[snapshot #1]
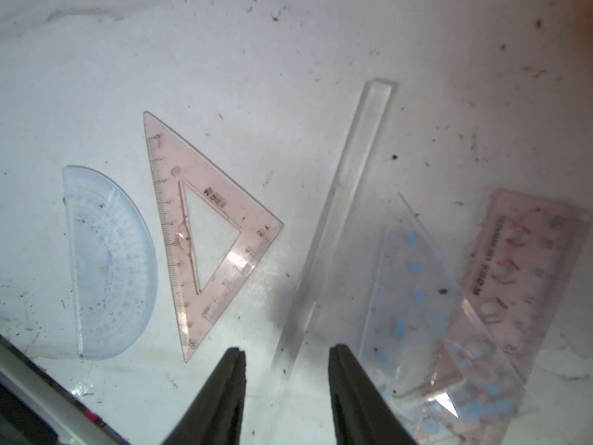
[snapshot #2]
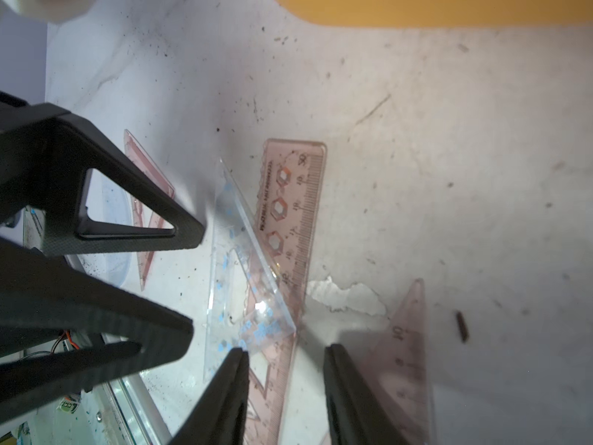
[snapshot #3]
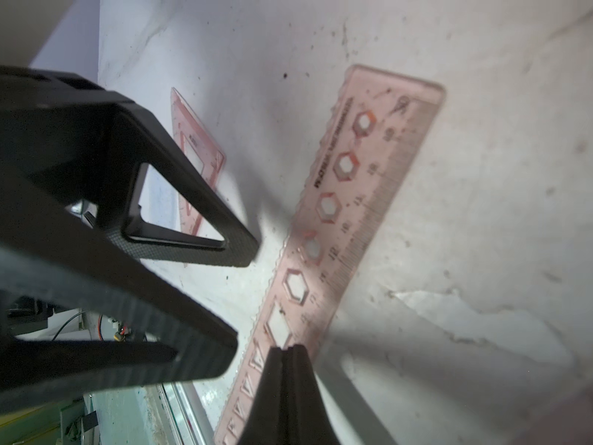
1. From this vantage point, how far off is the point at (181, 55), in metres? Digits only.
0.163
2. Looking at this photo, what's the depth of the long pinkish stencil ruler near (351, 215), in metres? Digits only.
0.085
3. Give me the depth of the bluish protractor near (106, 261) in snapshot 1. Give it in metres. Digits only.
0.135
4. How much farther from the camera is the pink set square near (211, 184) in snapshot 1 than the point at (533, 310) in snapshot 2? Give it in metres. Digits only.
0.051
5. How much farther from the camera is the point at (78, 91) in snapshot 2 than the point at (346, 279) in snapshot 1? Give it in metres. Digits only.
0.149
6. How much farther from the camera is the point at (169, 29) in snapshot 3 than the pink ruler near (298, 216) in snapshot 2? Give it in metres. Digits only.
0.068
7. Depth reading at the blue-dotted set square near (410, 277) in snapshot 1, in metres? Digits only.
0.106
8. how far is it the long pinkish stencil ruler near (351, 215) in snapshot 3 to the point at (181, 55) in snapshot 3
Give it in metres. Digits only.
0.161
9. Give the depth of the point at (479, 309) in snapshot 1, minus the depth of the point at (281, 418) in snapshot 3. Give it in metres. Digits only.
0.034
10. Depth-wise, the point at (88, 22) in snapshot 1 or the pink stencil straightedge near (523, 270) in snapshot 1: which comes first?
pink stencil straightedge near (523, 270) in snapshot 1
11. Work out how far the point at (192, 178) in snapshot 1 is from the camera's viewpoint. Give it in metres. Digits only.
0.119
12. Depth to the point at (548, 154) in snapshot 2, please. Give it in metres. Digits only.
0.063
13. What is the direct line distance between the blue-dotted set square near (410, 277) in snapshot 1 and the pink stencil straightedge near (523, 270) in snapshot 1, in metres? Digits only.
0.039
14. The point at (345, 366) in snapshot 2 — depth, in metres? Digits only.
0.083
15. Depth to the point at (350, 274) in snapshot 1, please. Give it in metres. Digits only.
0.111
